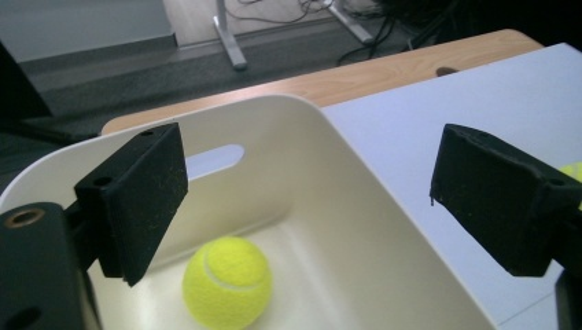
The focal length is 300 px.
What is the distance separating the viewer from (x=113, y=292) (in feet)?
0.759

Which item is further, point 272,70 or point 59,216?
point 272,70

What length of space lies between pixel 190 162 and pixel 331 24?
1.831m

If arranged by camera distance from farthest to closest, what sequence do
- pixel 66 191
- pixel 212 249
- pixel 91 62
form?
pixel 91 62
pixel 212 249
pixel 66 191

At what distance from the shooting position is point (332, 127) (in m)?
0.183

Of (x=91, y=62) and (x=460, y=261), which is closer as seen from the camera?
(x=460, y=261)

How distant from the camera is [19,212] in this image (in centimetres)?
6.2

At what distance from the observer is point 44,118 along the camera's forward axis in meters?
1.237

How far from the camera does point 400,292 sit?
6.82 inches

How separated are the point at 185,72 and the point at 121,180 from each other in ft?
5.091

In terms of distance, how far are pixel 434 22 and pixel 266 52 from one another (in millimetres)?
857

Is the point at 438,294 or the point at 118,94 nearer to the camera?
the point at 438,294

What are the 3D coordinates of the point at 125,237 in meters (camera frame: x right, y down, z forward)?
(-0.038, 0.017, 0.068)

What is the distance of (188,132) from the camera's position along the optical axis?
0.192 meters

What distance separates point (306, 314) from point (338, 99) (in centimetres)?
30.8

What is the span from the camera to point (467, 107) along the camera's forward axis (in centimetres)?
42.9

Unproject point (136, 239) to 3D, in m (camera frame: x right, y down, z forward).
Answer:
(-0.037, 0.018, 0.072)

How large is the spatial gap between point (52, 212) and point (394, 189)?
316 millimetres

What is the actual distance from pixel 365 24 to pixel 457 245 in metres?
1.894

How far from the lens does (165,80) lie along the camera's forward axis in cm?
142.0

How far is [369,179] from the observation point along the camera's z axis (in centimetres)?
16.7

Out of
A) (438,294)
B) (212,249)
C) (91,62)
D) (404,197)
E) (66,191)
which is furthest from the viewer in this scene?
(91,62)

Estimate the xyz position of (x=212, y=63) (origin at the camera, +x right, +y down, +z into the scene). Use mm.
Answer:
(-397, -515, 1522)
